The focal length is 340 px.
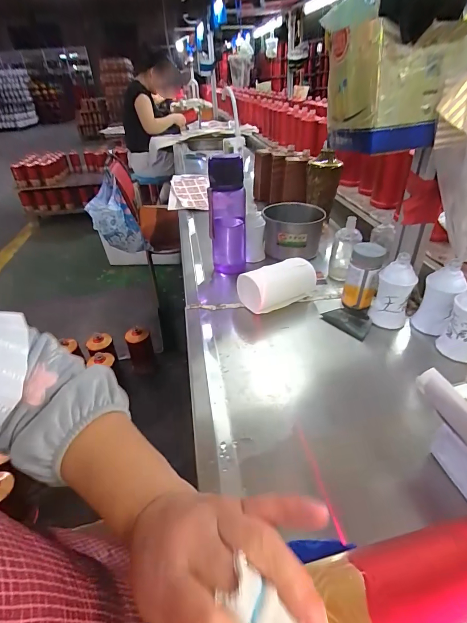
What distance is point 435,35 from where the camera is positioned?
35.8 cm

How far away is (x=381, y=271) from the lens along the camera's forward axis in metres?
0.550

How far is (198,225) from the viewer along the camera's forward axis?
1094 millimetres

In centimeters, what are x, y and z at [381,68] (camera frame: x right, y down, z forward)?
(16.7, -27.4, 38.3)

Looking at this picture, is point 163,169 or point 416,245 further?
point 163,169

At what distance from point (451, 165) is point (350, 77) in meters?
0.174

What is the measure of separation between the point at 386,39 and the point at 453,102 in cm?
11.0

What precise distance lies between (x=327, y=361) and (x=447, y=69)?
439 mm

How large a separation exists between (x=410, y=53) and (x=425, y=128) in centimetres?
8.3

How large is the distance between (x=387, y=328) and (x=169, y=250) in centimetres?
111.5

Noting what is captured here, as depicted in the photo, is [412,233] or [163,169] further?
[163,169]

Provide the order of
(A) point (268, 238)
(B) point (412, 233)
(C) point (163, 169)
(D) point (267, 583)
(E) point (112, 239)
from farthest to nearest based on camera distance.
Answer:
(C) point (163, 169) > (E) point (112, 239) > (A) point (268, 238) > (B) point (412, 233) > (D) point (267, 583)

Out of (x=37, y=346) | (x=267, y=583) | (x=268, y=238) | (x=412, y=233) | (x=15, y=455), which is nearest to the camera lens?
(x=267, y=583)

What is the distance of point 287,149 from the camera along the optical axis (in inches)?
41.35

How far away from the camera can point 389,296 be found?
1.757 ft

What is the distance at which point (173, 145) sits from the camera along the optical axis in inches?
81.42

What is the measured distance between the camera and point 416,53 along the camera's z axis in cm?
37.7

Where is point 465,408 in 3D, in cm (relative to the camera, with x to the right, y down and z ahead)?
(19.9, 8.3, 29.3)

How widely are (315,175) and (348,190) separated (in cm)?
29.5

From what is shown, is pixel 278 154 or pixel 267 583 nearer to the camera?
pixel 267 583

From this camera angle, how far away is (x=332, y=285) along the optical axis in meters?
0.690

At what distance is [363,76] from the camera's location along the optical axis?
1.344ft

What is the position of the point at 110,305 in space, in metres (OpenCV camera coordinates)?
(-0.598, -0.032, 1.662)
